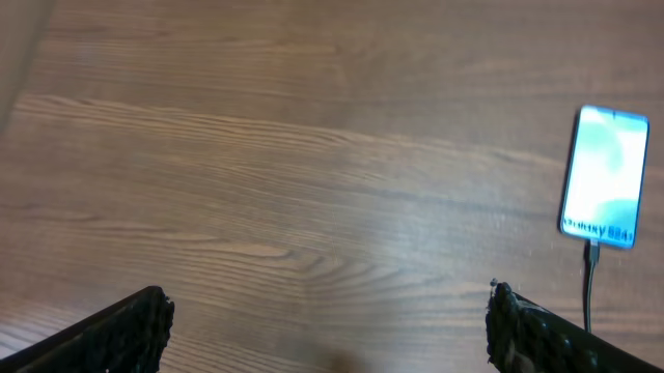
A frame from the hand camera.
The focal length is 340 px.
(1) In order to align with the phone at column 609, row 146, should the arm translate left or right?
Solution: right
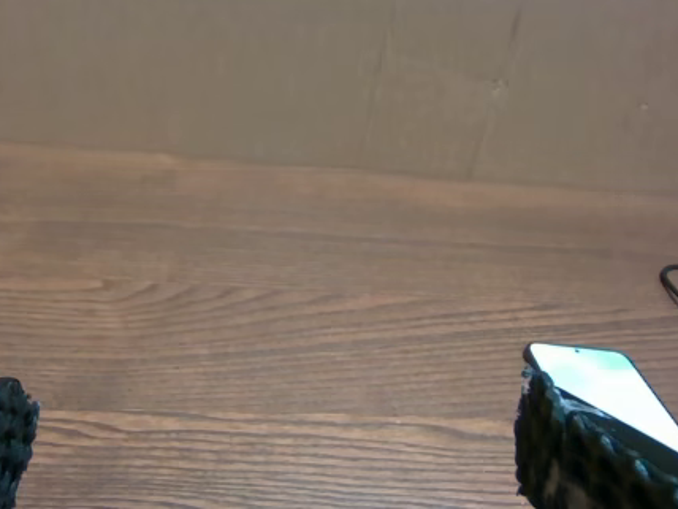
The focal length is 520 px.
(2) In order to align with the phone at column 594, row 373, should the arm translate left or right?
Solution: right
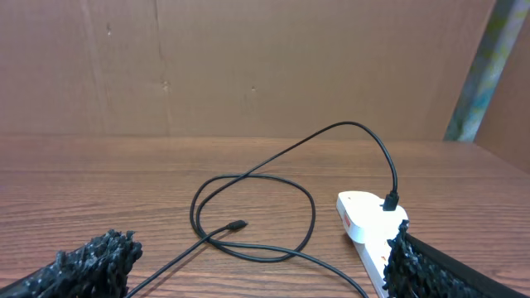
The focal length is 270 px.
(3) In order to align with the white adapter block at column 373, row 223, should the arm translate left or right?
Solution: right
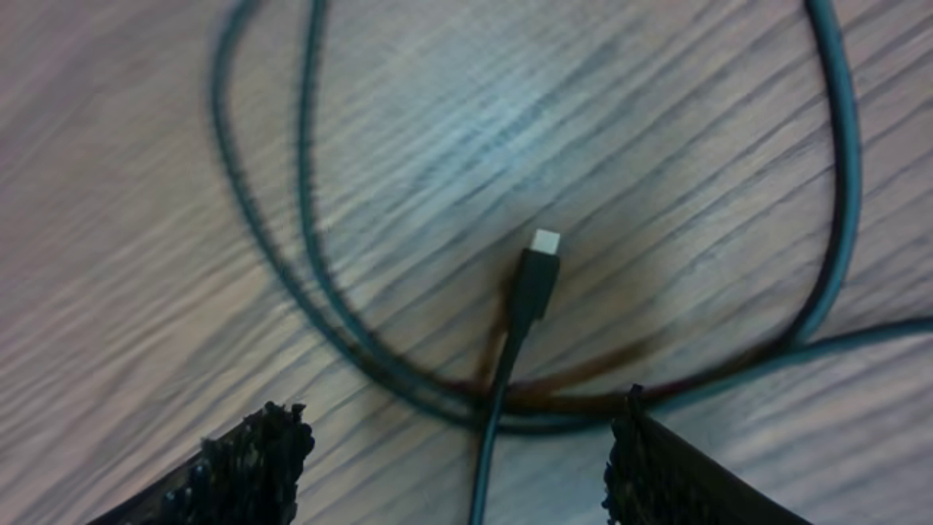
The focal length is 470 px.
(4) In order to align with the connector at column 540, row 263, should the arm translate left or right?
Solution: right
